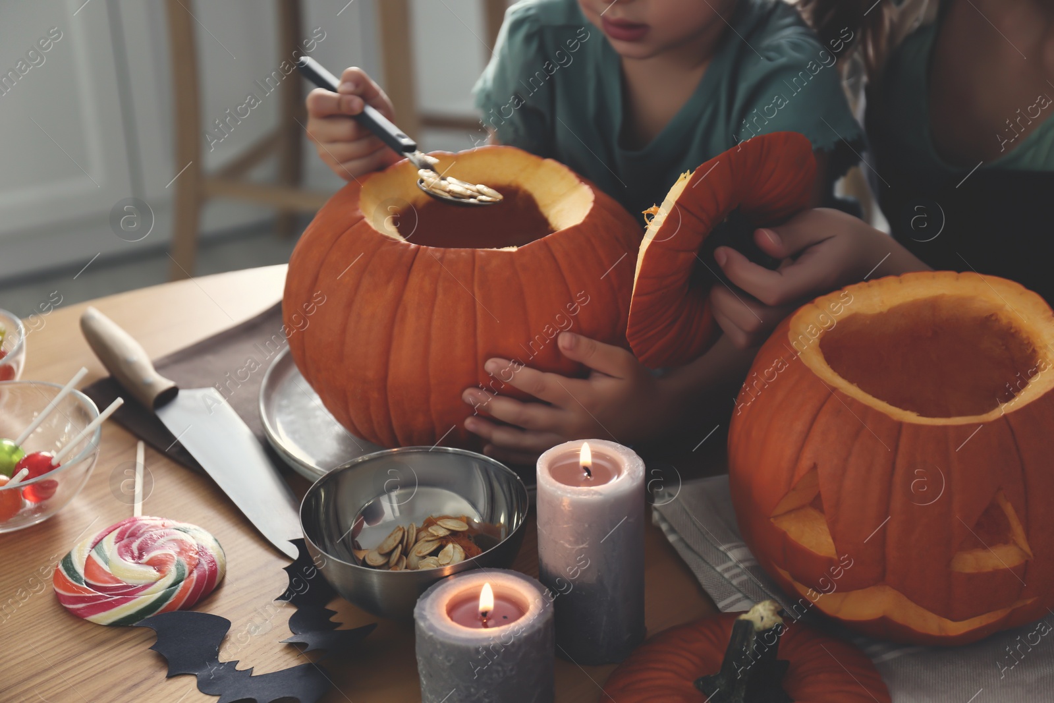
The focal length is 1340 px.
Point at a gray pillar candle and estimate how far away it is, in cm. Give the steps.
Pixel: (593, 549)
Opposite edges: (584, 442), (601, 663)
Size in pixels = sqrt((601 - 584)^2 + (663 - 442)^2) = 222 px
Physical size: about 13.6 cm
Depth = focal length * physical size / size in pixels = 1340 * 13.6 / 222 = 82.1 cm
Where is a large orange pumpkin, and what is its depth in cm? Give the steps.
Pixel: (450, 289)
Opposite edges: (295, 355), (630, 216)
Size in pixels = sqrt((630 - 295)^2 + (355 - 216)^2) = 363 px
Physical size: about 26.3 cm
Depth = focal length * physical size / size in pixels = 1340 * 26.3 / 363 = 97.1 cm
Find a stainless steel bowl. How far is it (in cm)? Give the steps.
Pixel: (406, 502)
Opposite edges: (307, 544), (524, 487)
Size in pixels = sqrt((524 - 307)^2 + (544 - 487)^2) = 224 px
Physical size: about 15.2 cm
Depth = focal length * physical size / size in pixels = 1340 * 15.2 / 224 = 90.9 cm
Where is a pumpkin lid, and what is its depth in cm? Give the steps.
Pixel: (692, 223)
Opposite edges: (632, 349), (782, 132)
Size in pixels = sqrt((782 - 632)^2 + (349 - 132)^2) = 264 px
Physical size: about 17.1 cm
Depth = focal length * physical size / size in pixels = 1340 * 17.1 / 264 = 86.8 cm
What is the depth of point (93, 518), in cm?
95.1
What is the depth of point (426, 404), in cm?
97.3
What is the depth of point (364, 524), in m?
0.911
